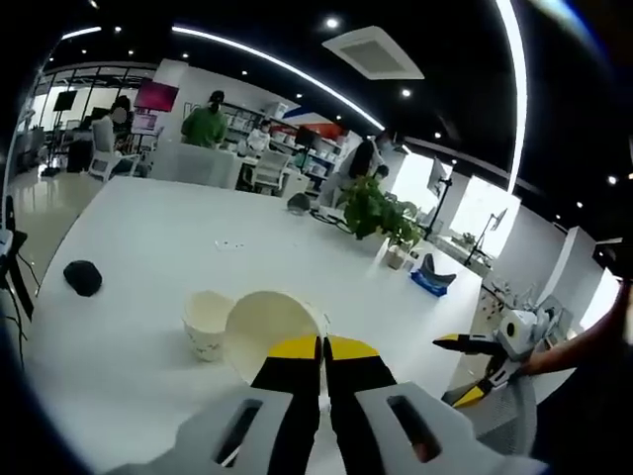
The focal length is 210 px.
Guess how far the upright cup at pixel <206, 323> is from the lens. Answer: About 0.7 ft from the camera.
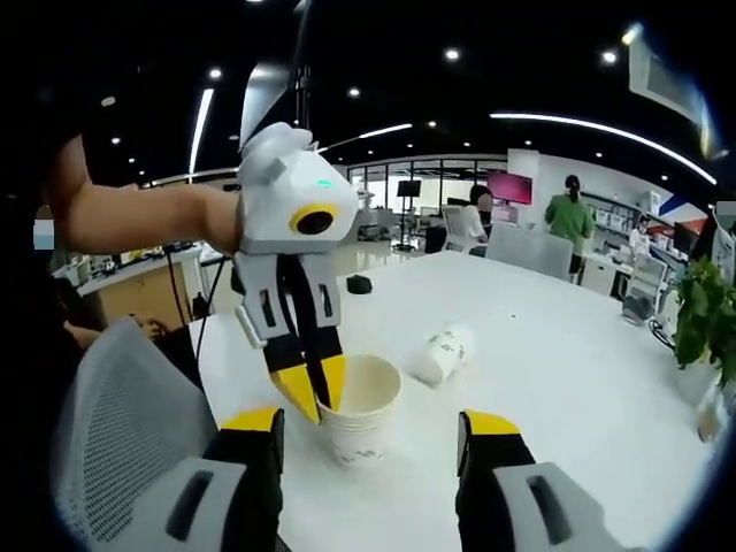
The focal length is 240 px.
Guess how far the table at pixel <552, 380> is from the lens. Answer: About 1.0 ft from the camera.
